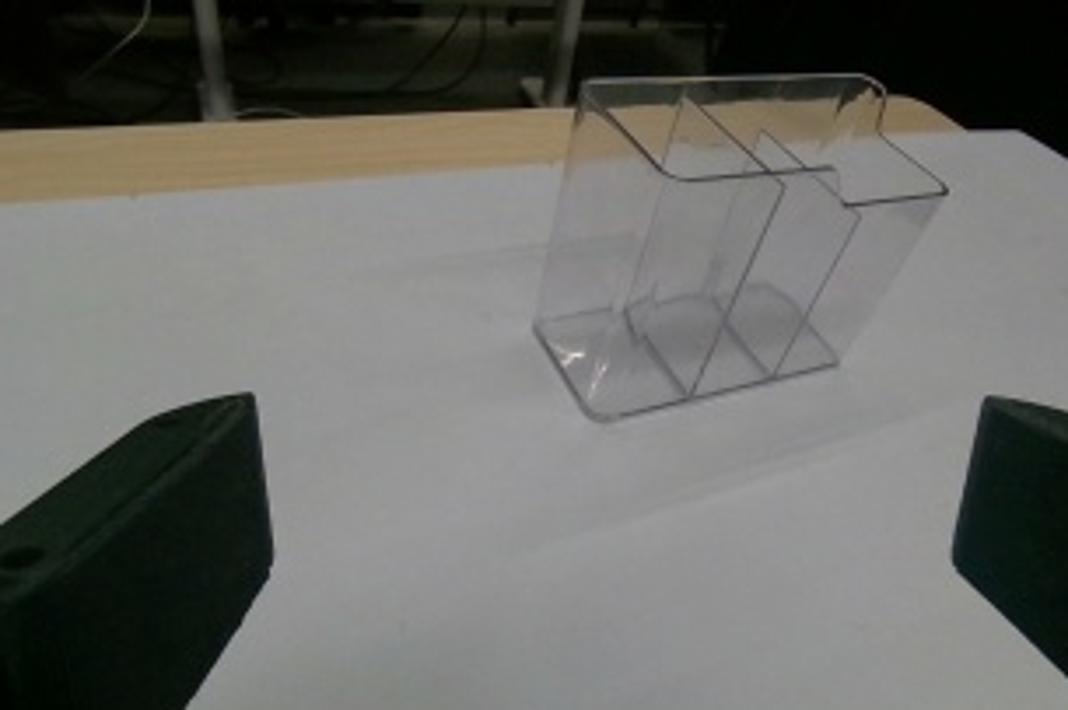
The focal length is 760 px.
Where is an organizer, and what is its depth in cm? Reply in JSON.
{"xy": [747, 208], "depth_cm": 22.8}
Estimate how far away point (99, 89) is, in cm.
154.5
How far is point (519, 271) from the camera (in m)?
0.337
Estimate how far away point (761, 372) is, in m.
0.308
